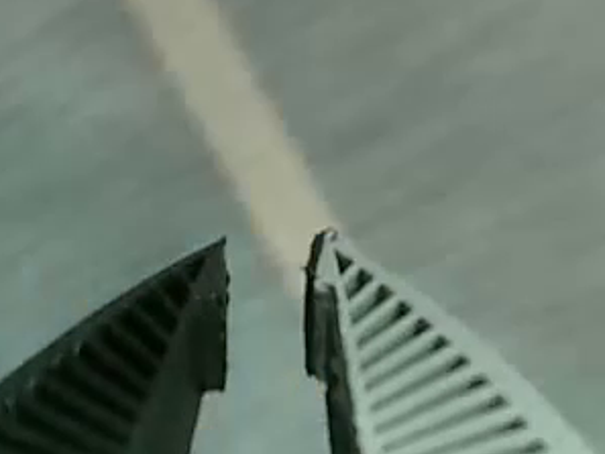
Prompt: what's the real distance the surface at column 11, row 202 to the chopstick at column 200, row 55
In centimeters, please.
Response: It comes to 6 centimeters.

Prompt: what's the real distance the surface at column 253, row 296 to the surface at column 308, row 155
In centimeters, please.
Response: It comes to 4 centimeters.

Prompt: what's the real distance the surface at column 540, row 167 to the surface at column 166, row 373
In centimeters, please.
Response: It comes to 14 centimeters.

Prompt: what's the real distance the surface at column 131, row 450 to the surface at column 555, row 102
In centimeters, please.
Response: It comes to 16 centimeters.

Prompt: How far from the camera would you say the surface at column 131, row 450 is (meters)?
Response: Close to 0.09 meters.

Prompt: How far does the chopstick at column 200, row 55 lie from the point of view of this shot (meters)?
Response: The depth is 0.21 meters.

